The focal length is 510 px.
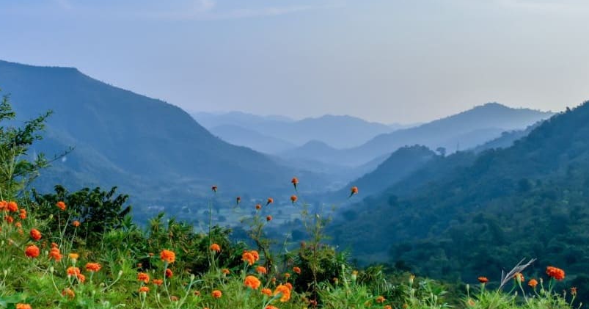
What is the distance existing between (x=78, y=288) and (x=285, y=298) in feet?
3.85

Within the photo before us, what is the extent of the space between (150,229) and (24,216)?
2260 mm

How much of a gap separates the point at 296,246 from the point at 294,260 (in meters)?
0.82

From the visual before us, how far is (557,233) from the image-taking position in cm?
7634

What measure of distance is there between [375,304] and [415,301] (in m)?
1.01

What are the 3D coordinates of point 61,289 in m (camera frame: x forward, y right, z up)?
(3.04, -1.38, -0.81)

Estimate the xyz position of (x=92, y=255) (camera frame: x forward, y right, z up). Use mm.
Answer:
(5451, -2152, -1084)

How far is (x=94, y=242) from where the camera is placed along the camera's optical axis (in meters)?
6.91

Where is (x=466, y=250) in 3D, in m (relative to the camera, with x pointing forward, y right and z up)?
(76.74, 26.34, -14.69)

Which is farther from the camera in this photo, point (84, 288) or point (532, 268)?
point (532, 268)

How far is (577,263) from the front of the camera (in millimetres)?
62260

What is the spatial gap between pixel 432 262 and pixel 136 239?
70.9 m

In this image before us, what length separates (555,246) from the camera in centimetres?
6853

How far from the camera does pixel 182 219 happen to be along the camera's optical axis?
311 inches

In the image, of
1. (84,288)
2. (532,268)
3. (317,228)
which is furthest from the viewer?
(532,268)

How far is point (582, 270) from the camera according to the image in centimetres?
6004

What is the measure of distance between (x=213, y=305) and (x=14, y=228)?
189cm

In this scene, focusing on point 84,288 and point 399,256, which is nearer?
point 84,288

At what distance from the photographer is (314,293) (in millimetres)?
5082

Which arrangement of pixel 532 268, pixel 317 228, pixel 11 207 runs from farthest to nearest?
pixel 532 268
pixel 317 228
pixel 11 207

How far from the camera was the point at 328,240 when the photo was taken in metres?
6.33

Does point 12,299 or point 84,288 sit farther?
point 84,288

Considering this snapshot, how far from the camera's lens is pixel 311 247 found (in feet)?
18.4
